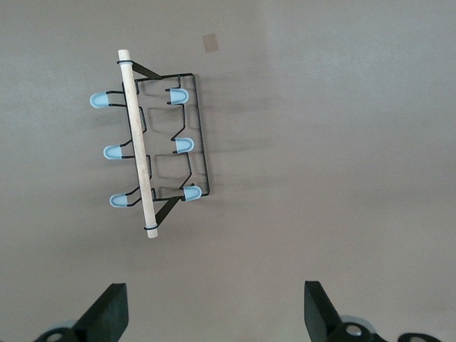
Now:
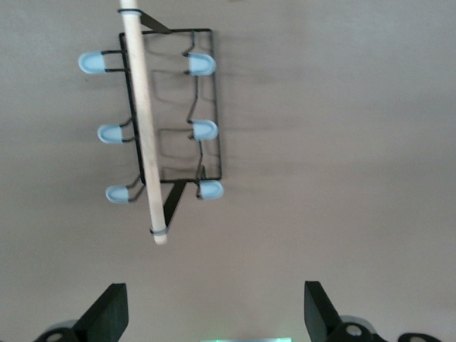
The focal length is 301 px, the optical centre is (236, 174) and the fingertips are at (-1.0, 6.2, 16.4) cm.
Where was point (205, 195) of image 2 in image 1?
[188, 197]
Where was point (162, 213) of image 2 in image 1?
[153, 212]
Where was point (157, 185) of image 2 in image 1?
[148, 188]
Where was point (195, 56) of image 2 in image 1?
[174, 91]
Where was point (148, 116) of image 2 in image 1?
[140, 134]
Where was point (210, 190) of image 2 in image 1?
[192, 194]
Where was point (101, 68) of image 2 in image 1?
[106, 103]
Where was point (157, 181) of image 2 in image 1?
[148, 186]
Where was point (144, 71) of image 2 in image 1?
[136, 102]
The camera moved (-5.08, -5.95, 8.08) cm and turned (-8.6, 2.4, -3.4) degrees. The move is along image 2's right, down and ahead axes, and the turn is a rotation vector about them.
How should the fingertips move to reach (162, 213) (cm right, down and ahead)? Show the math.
In image 1: (153, 212)
Lens distortion: small
Without the rotation = (153, 212) rotated by (8.6, -2.4, 3.4) degrees = (139, 161)
Parallax in y = 161 − 213 = -52 px
Pixels from centre = 161 − 174 = -13 px
Depth = (focal length × move down − pixels from centre × move ahead) / parallax = (301 × (-5.95) − (-13) × 8.08) / (-52) = (-1790.95 − (-105.04)) / (-52) = -1685.91 / (-52) = 32.4 cm
Right of the camera = (x − centre x) × depth / focal length = (162 − 236) × 32.4 / 301 = -8.0 cm
Down from the camera = (y − centre y) × depth / focal length = (213 − 174) × 32.4 / 301 = 4.2 cm
Offset = (right, down, depth) − fingertips = (-8.0, 4.2, 32.4) − (-1.0, 6.2, 16.4) = (-7.0, -2.0, 16.0) cm
Would closing now pinch that exact spot? no
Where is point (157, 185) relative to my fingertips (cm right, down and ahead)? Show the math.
In image 1: (148, 188)
Lens distortion: small
Without the rotation = (148, 188) rotated by (8.6, -2.4, 3.4) degrees = (134, 137)
Parallax in y = 137 − 185 = -48 px
Pixels from centre = 137 − 174 = -37 px
Depth = (focal length × move down − pixels from centre × move ahead) / parallax = (301 × (-5.95) − (-37) × 8.08) / (-48) = (-1790.95 − (-298.96)) / (-48) = -1491.99 / (-48) = 31.1 cm
Right of the camera = (x − centre x) × depth / focal length = (157 − 236) × 31.1 / 301 = -8.2 cm
Down from the camera = (y − centre y) × depth / focal length = (185 − 174) × 31.1 / 301 = 1.1 cm
Offset = (right, down, depth) − fingertips = (-8.2, 1.1, 31.1) − (-1.0, 6.2, 16.4) = (-7.2, -5.1, 14.7) cm
Would closing now pinch that exact spot? no
